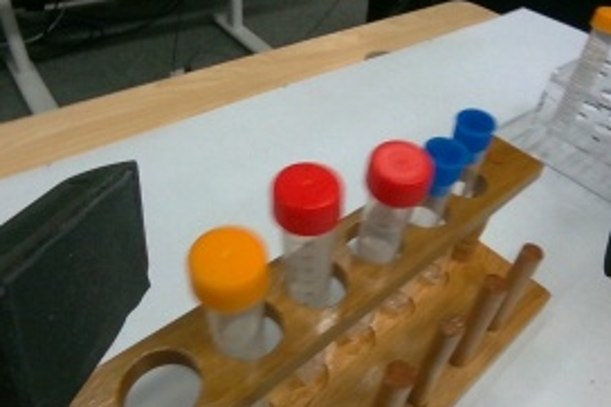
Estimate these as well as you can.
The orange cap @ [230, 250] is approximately 1.9 cm in width.
